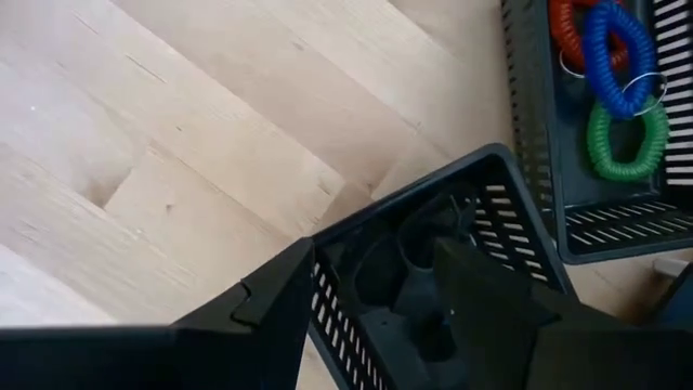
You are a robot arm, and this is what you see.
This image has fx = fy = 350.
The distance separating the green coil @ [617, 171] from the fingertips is 17.3 centimetres.
